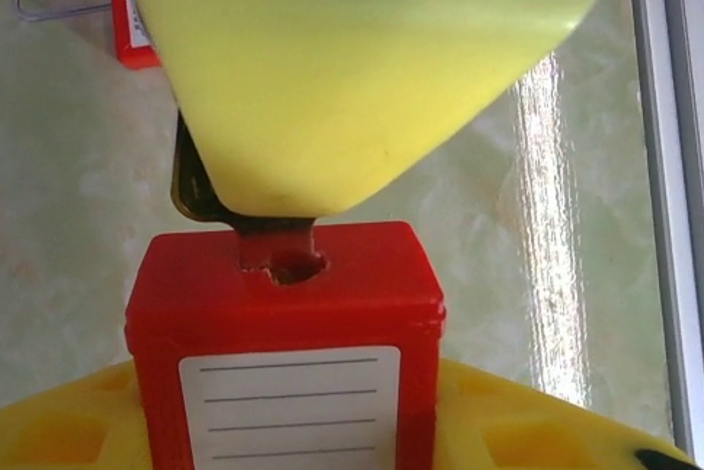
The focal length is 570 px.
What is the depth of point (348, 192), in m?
0.061
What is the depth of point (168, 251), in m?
0.078
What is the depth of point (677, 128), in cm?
27.7
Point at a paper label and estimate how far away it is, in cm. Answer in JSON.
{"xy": [291, 427], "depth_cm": 7.2}
